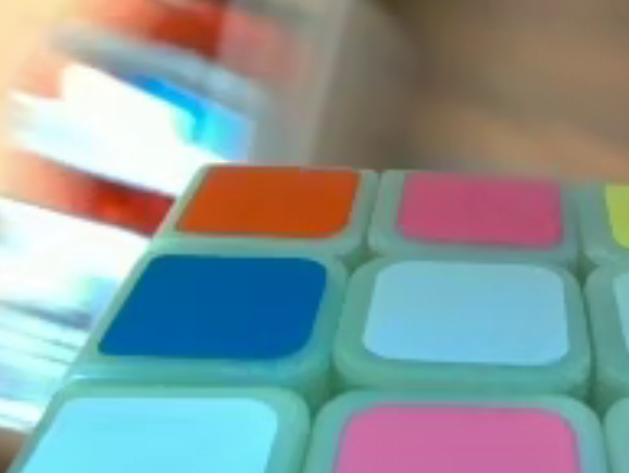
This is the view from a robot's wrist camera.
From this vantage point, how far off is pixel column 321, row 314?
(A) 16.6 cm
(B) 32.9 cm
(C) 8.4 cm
C
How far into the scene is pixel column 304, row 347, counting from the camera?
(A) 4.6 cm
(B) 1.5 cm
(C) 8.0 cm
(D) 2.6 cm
C
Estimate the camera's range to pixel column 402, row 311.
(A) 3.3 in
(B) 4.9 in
A
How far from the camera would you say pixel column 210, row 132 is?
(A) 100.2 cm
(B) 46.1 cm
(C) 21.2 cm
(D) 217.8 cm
C
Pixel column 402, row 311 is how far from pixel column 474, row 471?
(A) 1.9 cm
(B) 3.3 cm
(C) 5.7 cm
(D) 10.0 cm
A
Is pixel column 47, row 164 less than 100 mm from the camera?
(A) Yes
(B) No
B
